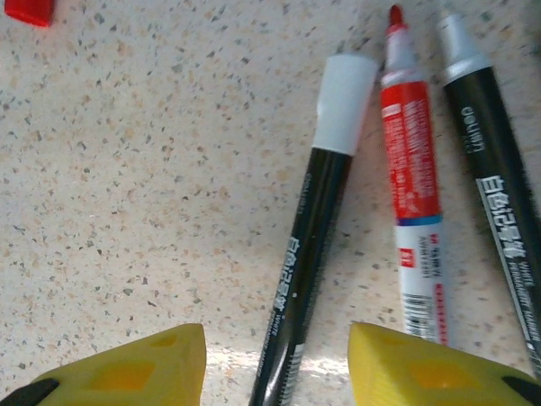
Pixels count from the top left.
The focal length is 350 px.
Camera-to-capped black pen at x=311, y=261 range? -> Approximately 12.1 cm
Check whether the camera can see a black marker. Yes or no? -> Yes
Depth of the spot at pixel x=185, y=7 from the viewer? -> Approximately 13.6 cm
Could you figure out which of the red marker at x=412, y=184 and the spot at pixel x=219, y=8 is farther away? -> The spot at pixel x=219, y=8
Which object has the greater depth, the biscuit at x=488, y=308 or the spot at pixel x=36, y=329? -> I can't answer that: there isn't a biscuit in the photo.
